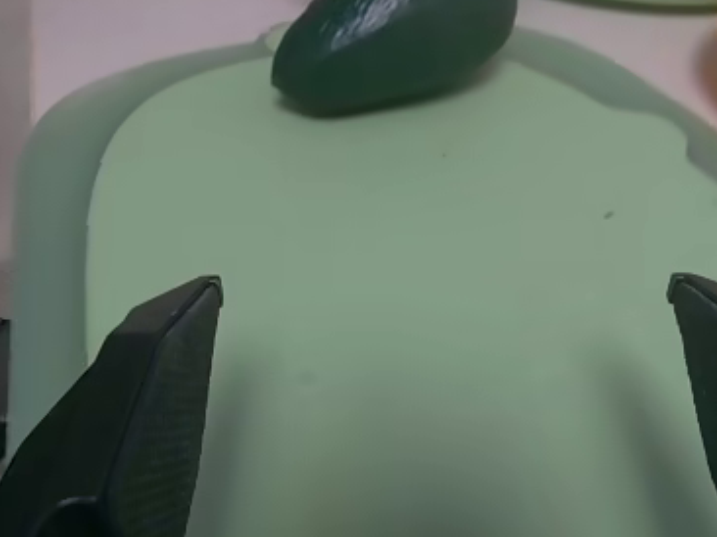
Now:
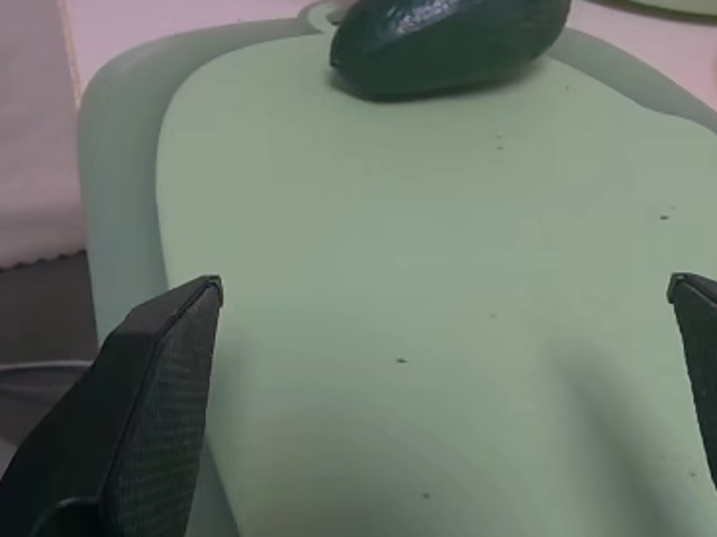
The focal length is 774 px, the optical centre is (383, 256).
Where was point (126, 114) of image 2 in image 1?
[72, 149]
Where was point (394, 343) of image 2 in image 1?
[306, 361]
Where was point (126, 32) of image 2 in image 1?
[85, 69]
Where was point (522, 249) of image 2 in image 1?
[453, 257]
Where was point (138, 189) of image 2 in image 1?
[73, 221]
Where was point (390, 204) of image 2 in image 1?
[322, 220]
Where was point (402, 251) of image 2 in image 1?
[327, 267]
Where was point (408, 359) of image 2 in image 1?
[319, 376]
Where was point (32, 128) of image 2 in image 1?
hidden
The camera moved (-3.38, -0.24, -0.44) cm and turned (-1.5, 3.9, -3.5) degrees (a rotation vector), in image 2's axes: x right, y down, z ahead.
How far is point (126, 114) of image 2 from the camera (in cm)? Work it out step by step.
Same point in image 1: (72, 149)
Lens distortion: small
With the camera's turn undone = (72, 149) rotated by (1.5, -3.9, 3.5) degrees = (16, 104)
Disparity in x = 16 - 126 = -110 px
Pixels from centre = 16 - 383 = -367 px
Depth = (focal length × move right - pixels from centre × move ahead) / disparity = (774 × (-3.38) - (-367) × (-0.44)) / (-110) = (-2616.12 - 161.48) / (-110) = -2777.6 / (-110) = 25.3 cm
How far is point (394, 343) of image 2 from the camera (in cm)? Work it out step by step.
Same point in image 1: (306, 361)
Lens distortion: small
With the camera's turn undone = (306, 361) rotated by (1.5, -3.9, 3.5) degrees = (247, 335)
Disparity in x = 247 - 394 = -147 px
Pixels from centre = 247 - 383 = -136 px
Depth = (focal length × move right - pixels from centre × move ahead) / disparity = (774 × (-3.38) - (-136) × (-0.44)) / (-147) = (-2616.12 - 59.84) / (-147) = -2675.96 / (-147) = 18.2 cm
